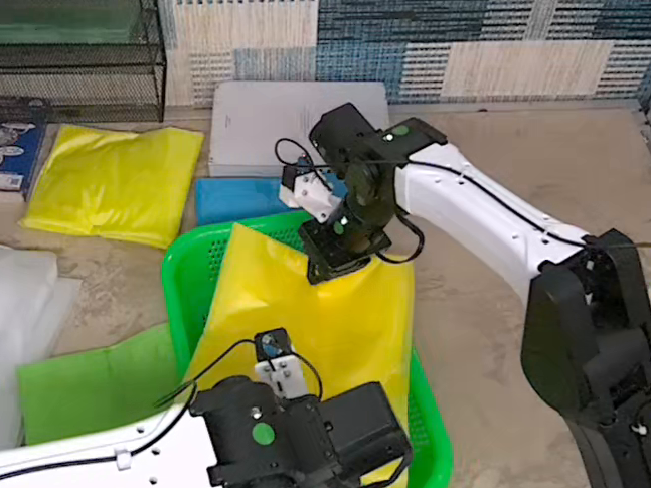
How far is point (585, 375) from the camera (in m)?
0.58
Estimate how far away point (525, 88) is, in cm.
125.0
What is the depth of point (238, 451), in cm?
49.5
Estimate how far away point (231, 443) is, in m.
0.50
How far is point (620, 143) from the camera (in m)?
1.20
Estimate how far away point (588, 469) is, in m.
0.65
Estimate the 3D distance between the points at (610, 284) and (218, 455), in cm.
34.3
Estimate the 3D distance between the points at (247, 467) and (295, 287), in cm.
44.1
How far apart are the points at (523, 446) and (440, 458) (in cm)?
15.2
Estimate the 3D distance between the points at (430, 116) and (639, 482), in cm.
73.2
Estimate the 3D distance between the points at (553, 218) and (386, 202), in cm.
15.8
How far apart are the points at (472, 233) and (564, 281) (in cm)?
9.7
